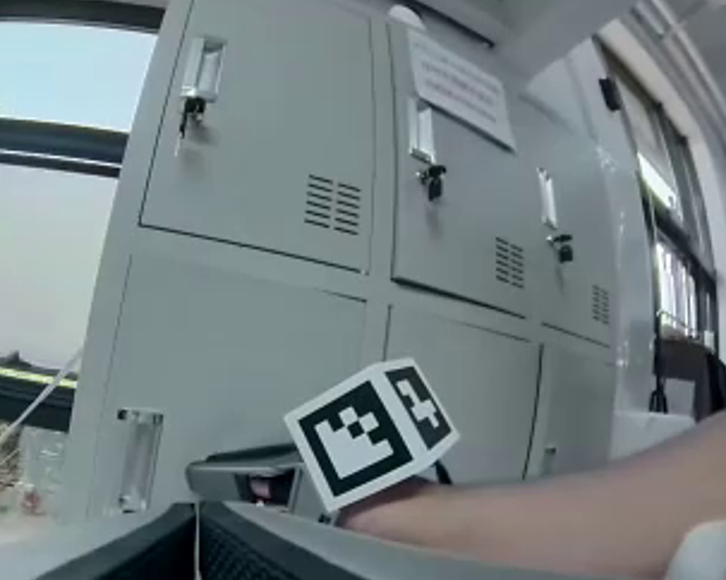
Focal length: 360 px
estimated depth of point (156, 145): 13.0 inches.
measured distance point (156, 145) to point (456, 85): 18.8 inches.
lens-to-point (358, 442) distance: 7.9 inches.
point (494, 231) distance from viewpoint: 22.1 inches.
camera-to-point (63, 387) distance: 29.2 inches.
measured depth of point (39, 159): 32.7 inches.
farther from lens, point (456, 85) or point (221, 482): Point (456, 85).
